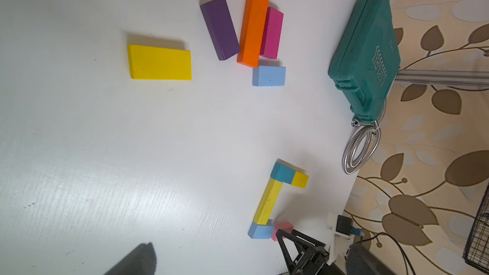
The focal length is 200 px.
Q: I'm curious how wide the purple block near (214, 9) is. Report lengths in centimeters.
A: 3.1 cm
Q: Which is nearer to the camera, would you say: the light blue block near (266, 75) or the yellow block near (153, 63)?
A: The yellow block
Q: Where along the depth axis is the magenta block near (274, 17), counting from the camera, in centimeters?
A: 28.3 cm
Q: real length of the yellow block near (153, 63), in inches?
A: 2.3 in
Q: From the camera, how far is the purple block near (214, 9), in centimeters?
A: 23.0 cm
